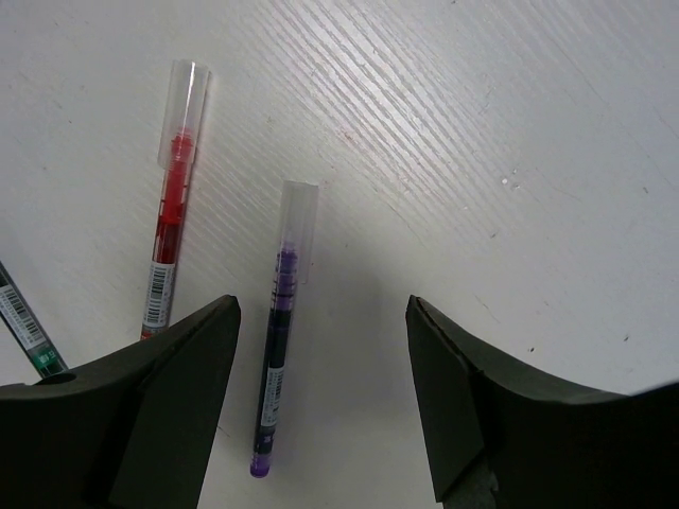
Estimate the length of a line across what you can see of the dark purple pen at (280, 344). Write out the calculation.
Actual span: about 14.0 cm
Edge pixels: (264, 476), (301, 183)
Apparent span = sqrt((301 - 264)^2 + (476 - 183)^2) = 295 px
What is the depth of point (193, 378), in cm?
10.6
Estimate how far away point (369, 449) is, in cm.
20.4
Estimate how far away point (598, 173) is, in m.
0.179
